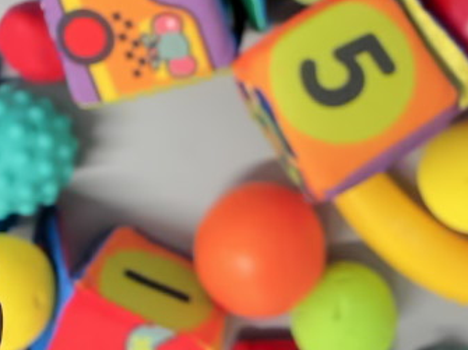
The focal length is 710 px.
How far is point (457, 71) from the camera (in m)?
0.31
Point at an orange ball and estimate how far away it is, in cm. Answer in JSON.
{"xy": [260, 236], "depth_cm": 36.3}
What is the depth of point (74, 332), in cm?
36.6
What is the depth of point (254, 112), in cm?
34.8
